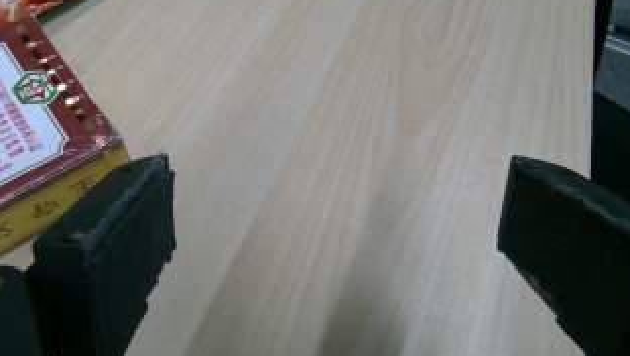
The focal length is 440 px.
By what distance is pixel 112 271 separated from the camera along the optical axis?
2.63 inches

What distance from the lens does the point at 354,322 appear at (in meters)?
0.129

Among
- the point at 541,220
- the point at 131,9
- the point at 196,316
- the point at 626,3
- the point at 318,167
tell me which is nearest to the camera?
the point at 541,220

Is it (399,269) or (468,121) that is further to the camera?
(468,121)

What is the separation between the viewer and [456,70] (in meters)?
0.182

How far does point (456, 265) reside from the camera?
0.465 feet

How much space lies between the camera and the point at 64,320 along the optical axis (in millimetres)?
63

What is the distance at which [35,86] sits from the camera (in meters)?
0.123

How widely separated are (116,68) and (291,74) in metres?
0.065

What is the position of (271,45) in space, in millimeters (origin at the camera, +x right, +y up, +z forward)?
(-18, 53, 174)

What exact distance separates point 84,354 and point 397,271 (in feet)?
0.309

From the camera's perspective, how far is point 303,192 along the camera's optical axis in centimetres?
14.6

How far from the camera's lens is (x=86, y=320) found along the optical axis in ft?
0.205

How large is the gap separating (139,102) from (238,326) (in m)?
0.084

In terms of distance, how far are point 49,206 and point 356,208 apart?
0.091 m

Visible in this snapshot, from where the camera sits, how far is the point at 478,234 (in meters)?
0.148

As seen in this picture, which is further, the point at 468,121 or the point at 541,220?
the point at 468,121

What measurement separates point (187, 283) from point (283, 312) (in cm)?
2.8

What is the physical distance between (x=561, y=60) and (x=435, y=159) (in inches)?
3.43

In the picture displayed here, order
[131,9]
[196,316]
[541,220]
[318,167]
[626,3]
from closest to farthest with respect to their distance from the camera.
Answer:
[541,220] → [196,316] → [318,167] → [131,9] → [626,3]

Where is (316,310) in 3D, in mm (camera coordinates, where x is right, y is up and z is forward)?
(0, -38, 129)

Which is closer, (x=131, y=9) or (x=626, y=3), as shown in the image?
(x=131, y=9)

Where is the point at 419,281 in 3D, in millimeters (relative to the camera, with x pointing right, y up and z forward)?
(32, -31, 137)
